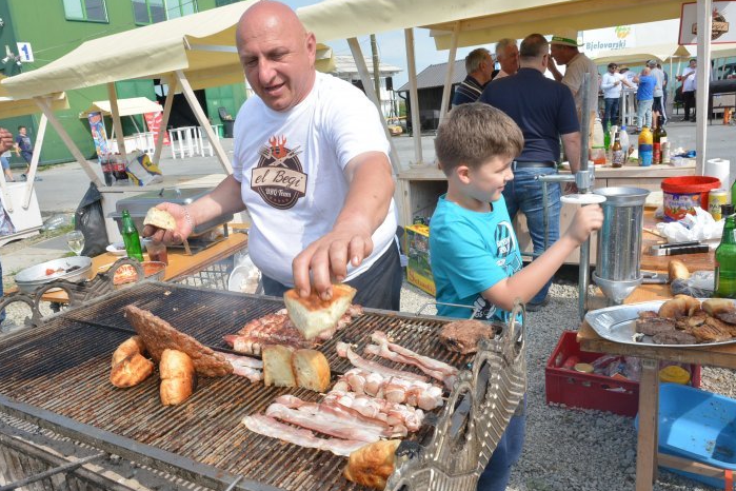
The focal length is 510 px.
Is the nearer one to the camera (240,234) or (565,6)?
(240,234)

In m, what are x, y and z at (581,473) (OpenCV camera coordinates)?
(1.24, 1.32, 3.03)

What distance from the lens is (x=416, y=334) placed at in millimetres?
2191

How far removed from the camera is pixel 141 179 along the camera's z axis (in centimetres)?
765

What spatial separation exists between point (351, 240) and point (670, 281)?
199 cm

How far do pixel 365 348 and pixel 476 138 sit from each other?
1055 millimetres

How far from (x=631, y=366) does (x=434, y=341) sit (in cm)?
216

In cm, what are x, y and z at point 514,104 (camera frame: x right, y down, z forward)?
(149, -143, 520)

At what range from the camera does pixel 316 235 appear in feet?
8.23

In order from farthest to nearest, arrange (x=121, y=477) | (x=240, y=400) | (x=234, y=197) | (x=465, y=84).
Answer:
(x=465, y=84) → (x=234, y=197) → (x=240, y=400) → (x=121, y=477)

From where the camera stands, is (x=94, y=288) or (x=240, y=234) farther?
(x=240, y=234)

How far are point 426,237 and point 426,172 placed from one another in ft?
3.90

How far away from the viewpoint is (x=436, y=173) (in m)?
6.45

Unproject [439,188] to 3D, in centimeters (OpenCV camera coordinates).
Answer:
(100, -81, 718)

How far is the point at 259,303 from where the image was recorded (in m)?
2.67

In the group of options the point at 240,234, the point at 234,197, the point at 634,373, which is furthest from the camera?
the point at 240,234

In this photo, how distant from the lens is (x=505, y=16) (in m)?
7.88

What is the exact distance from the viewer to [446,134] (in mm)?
2422

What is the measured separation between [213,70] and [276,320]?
764cm

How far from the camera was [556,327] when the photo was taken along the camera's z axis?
4.83 metres

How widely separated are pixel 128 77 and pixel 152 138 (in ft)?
63.2

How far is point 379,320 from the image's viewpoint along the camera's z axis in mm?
2368

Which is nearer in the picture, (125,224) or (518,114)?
(125,224)
